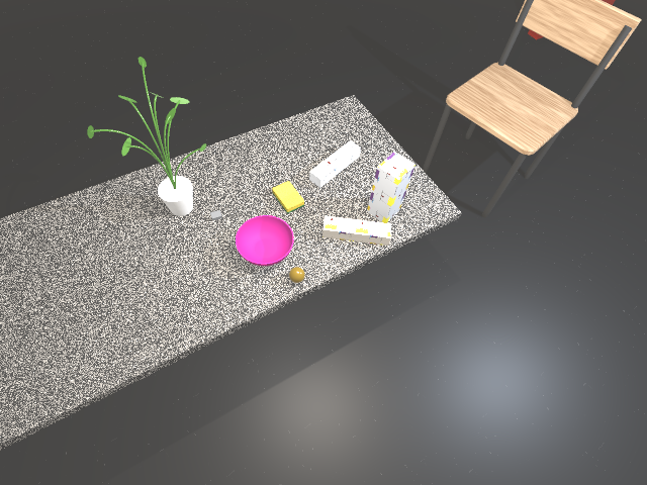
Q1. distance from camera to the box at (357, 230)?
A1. Looks like 1.131 m.

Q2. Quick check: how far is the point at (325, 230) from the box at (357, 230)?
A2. Somewhere around 0.085 m.

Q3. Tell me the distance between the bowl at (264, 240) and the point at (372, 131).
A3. It's about 0.539 m.

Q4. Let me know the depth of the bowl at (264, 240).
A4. Around 1.137 m.

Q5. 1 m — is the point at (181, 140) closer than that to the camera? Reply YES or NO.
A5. NO

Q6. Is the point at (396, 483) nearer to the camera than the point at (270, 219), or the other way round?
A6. The point at (270, 219), it seems.

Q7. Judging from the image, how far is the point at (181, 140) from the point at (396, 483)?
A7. ~1.849 m

